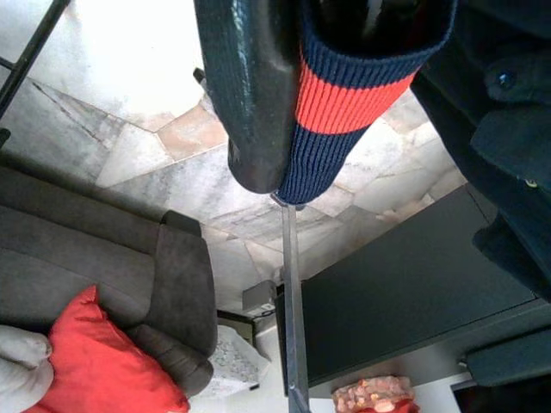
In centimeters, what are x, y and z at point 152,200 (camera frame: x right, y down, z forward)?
(-39.1, -3.4, 109.5)

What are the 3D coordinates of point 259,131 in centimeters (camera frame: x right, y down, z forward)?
(-0.3, -1.5, 6.3)

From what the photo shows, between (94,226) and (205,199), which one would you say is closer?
(94,226)

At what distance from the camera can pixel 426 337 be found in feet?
2.632

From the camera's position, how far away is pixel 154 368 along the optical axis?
0.772 metres

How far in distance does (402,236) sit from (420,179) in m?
0.311

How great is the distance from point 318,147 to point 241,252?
51.96 inches

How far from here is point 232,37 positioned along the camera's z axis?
6.4 cm

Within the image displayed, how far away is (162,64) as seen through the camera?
2.539 ft

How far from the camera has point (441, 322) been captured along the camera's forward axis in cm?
78.9

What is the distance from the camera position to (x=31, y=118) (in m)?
0.842

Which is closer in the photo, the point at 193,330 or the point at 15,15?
the point at 15,15

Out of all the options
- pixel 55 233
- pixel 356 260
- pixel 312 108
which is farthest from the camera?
pixel 356 260

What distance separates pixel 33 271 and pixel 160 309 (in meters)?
0.298

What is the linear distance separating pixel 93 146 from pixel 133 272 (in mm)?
355

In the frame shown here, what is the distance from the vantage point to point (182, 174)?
1.023 metres

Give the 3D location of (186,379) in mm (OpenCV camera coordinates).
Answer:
(-218, 412, 834)

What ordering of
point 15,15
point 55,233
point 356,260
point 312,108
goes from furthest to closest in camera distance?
point 356,260, point 55,233, point 15,15, point 312,108

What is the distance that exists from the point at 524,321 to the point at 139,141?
1.005m

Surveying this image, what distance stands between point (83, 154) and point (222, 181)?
386mm

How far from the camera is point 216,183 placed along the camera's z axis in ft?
3.496

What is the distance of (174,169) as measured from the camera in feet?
3.308
